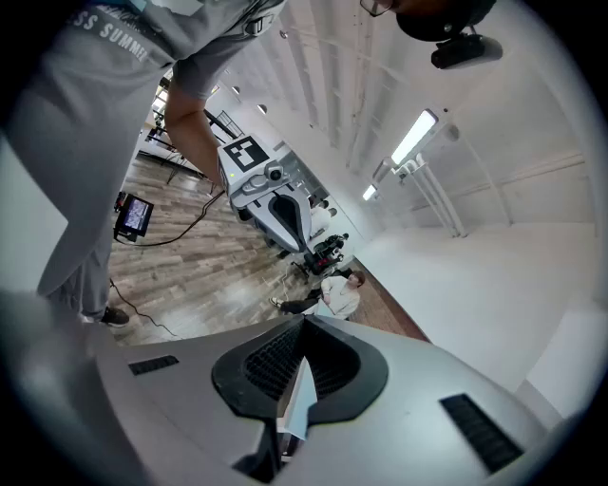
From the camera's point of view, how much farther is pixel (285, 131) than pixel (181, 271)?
about 4.39 m
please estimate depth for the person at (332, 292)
about 2.09 m
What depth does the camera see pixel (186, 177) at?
about 1.89 m
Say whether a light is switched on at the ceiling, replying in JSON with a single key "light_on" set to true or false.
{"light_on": true}
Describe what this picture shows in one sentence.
A fisheye view from a gripper shows a person in a grey T-shirt holding a similar grey gripper device in a white-walled room with a wood-look floor, while someone in a white top sits in the background.
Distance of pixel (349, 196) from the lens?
about 5.41 m
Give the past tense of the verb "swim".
Swam
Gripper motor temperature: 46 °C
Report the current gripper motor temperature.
46 °C
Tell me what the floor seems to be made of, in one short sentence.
The floor seems to be made of wood or wood-look planks.
